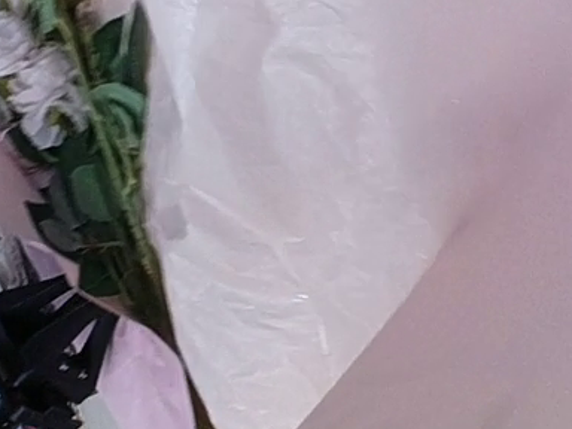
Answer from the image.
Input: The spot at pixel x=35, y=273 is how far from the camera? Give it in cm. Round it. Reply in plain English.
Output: In this image, the depth of the spot at pixel x=35, y=273 is roughly 48 cm.
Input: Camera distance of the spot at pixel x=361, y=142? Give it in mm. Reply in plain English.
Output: Along the camera's viewing axis, the spot at pixel x=361, y=142 is 183 mm out.
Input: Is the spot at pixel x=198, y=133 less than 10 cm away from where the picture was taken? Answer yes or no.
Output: no
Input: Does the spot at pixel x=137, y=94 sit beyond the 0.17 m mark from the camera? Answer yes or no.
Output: yes
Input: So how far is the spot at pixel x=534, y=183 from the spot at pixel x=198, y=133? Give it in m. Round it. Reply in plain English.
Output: The direct distance between the spot at pixel x=534, y=183 and the spot at pixel x=198, y=133 works out to 0.16 m.
